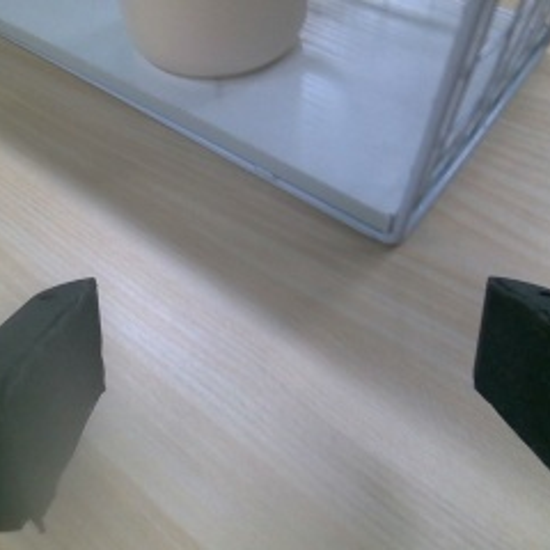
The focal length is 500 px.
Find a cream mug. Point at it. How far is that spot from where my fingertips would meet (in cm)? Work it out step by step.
Where the fingertips would meet: at (283, 303), depth ≈ 11.2 cm
Cream mug: at (207, 40), depth ≈ 20.3 cm
Forward = object depth - fingertip depth = 20.3 - 11.2 = 9.1 cm
Right of the fingertips ≈ -2.4 cm
Down from the fingertips ≈ -10.2 cm
Distance = √(forward² + right² + down²) = √(9.1² + (-2.4)² + (-10.2)²) = 13.9 cm
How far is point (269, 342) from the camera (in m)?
0.166
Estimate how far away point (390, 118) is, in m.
0.204
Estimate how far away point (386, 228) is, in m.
0.179
